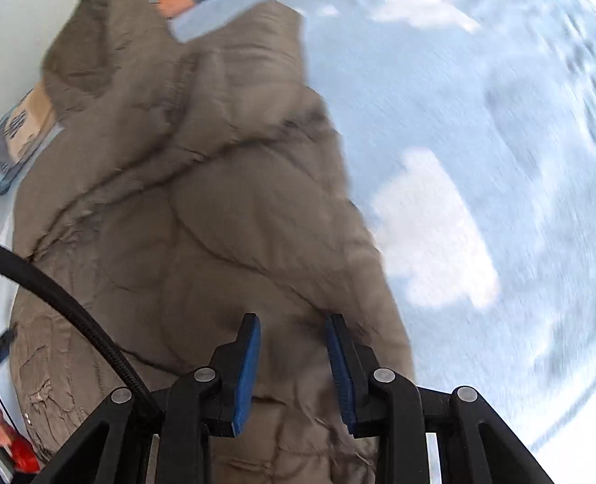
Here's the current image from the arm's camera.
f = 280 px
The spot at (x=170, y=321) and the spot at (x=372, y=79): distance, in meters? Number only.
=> 0.241
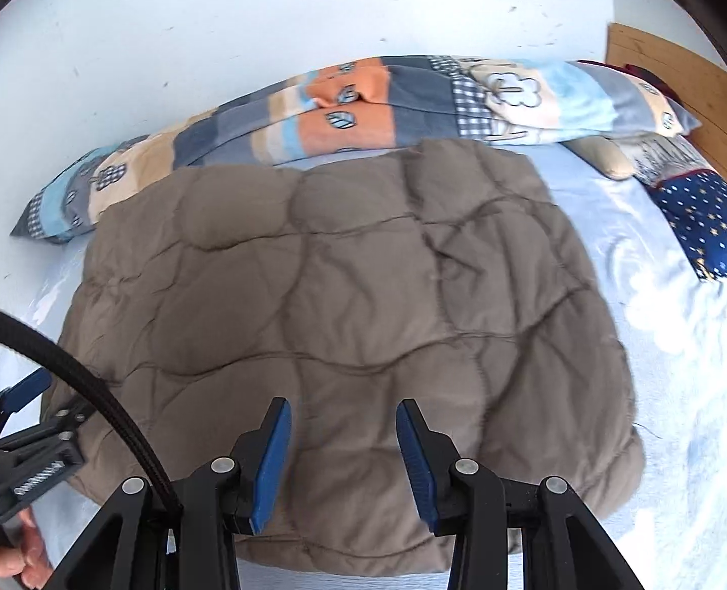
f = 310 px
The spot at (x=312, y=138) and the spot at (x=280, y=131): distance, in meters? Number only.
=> 0.062
